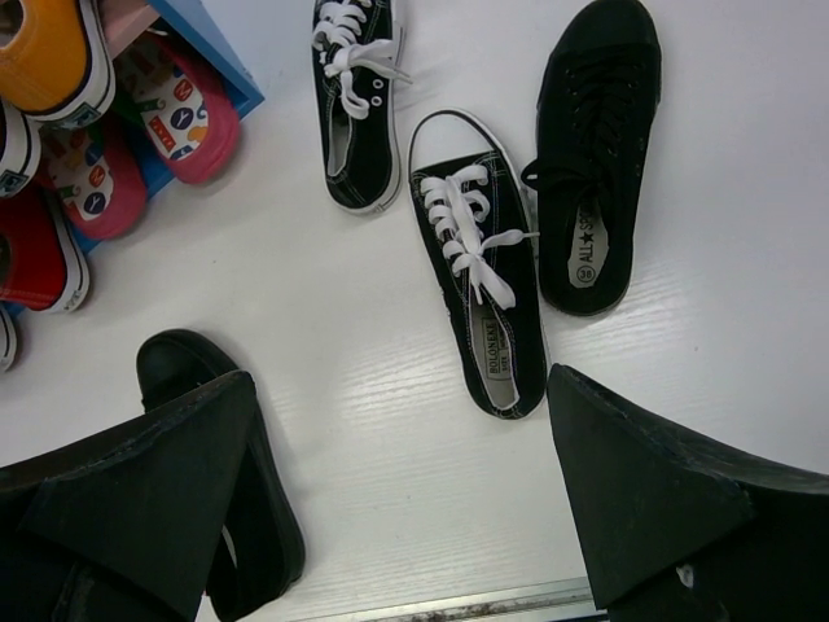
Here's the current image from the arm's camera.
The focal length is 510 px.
Input: If an object sitting exactly at the photo's centre swapped places with the all-black shoe at (261, 553), which way would the all-black shoe at (261, 553) move, left or right? Answer in JSON.
Output: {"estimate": "right"}
Input: Taking image rows numbered from the top, is the row of the all-black shoe at (261, 553) minus the row of the sneaker at (358, 33) positive or negative? Answer in JSON.
Output: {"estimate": "positive"}
Input: Which edge of the all-black shoe at (261, 553), left or right as the camera sees it, should a person grab to hold it at the end farthest from the gripper? Answer in JSON.
Output: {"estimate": "left"}
Input: Would you disagree or agree that, from the camera's view, the sneaker at (358, 33) is not on the gripper's right? Answer in JSON.
Output: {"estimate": "agree"}
